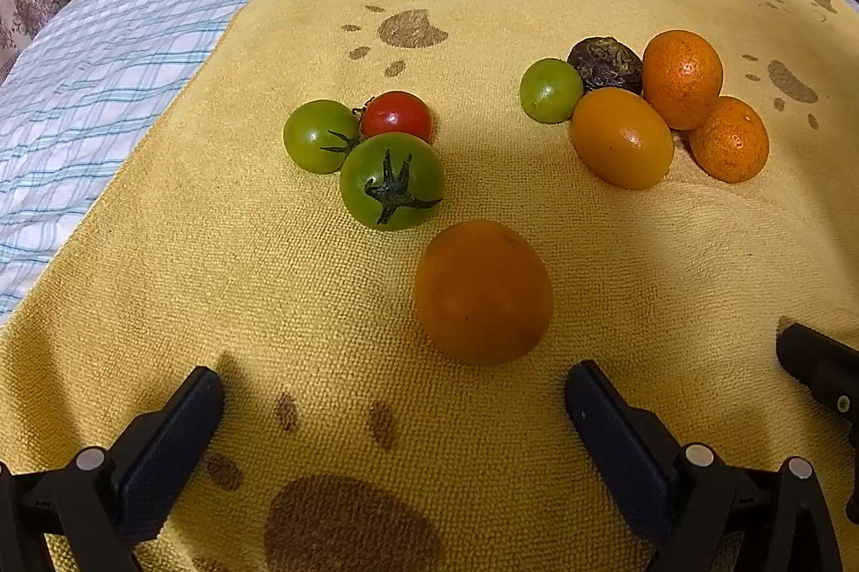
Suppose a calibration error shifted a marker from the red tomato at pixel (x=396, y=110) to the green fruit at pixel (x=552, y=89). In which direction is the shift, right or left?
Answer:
Right.
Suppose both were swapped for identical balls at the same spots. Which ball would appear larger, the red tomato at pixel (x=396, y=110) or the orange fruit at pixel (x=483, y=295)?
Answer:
The orange fruit.
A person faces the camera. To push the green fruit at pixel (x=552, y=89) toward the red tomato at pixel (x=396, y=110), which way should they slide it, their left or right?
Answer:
Right.
